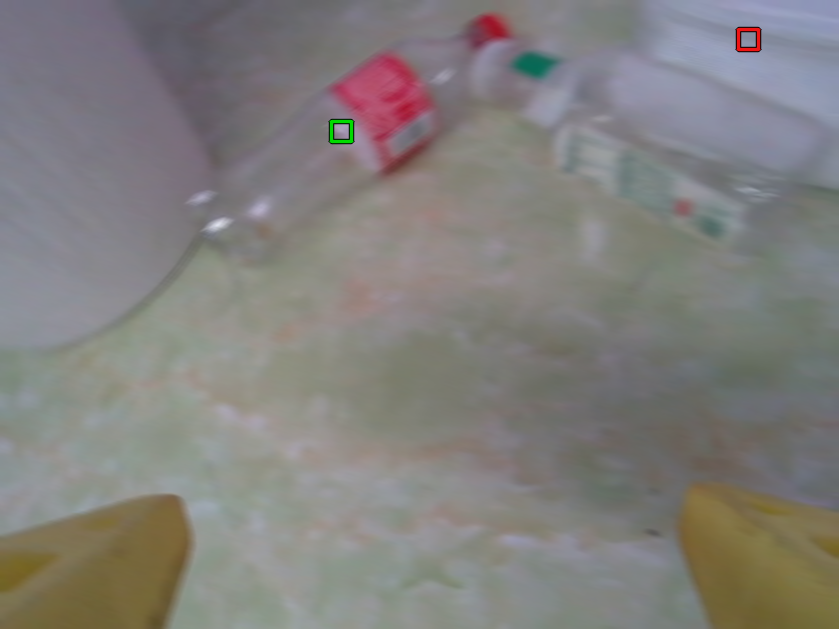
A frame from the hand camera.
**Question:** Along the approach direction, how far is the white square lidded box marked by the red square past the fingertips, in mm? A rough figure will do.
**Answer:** 206 mm.

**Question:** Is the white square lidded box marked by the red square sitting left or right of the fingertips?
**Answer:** Right.

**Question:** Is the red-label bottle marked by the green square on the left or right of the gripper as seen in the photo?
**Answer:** Left.

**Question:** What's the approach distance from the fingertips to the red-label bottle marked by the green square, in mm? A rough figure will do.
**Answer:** 277 mm.

